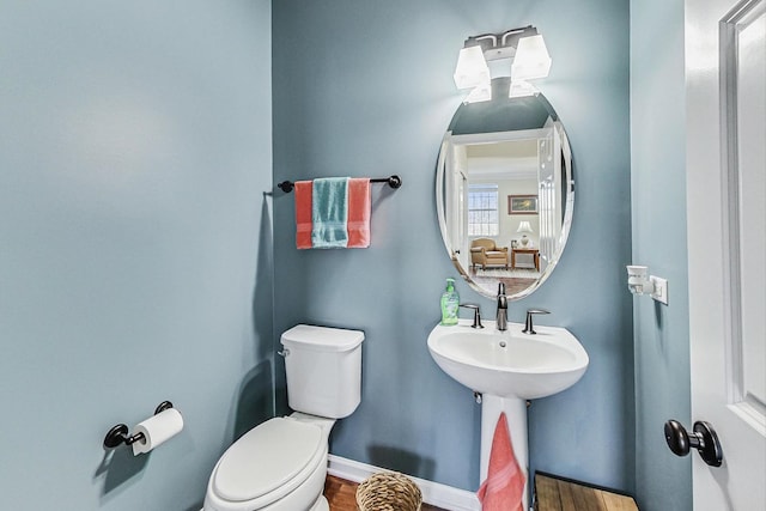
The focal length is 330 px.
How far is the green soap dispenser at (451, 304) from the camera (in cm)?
149.4
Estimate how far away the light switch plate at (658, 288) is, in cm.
102.1
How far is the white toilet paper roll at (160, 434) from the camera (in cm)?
114.9
